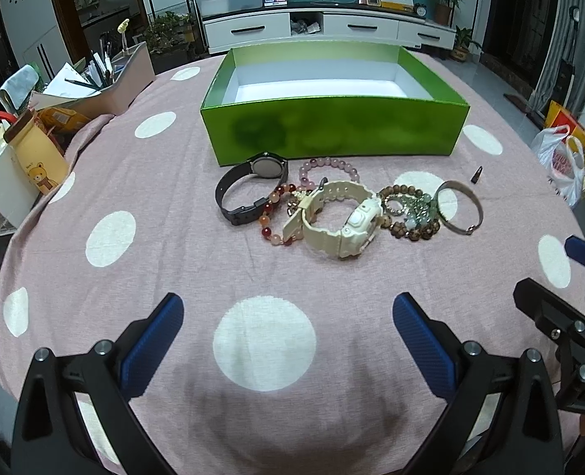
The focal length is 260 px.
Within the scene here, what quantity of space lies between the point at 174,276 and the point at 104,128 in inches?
14.73

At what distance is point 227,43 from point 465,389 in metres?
2.007

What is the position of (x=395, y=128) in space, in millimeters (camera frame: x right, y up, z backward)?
(105, 109, -226)

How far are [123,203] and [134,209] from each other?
0.024 meters

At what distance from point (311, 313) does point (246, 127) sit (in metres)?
0.173

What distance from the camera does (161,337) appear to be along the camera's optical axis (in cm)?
8.6

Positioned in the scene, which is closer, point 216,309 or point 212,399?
point 212,399

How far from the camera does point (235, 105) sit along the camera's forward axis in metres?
0.197

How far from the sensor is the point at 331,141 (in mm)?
240

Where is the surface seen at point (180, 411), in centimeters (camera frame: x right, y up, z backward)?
(-7.8, -12.7, -13.8)

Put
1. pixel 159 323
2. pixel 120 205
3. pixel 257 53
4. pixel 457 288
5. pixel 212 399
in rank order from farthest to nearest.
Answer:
pixel 257 53
pixel 120 205
pixel 457 288
pixel 212 399
pixel 159 323

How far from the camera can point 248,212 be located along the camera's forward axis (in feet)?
0.682

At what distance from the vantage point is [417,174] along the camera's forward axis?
0.799 ft

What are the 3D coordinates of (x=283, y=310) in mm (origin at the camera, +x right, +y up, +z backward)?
(-6, -53, -179)

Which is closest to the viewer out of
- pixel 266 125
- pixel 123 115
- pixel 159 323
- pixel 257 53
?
pixel 159 323

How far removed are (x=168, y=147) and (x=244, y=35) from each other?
1677mm

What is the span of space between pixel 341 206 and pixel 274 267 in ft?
0.271

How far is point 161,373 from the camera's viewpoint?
15.3cm

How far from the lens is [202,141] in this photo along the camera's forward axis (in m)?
0.289

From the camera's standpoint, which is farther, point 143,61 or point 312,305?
point 143,61

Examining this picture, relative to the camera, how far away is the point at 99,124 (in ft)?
1.096

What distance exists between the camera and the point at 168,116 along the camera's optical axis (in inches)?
13.27

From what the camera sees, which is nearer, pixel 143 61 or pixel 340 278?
pixel 340 278
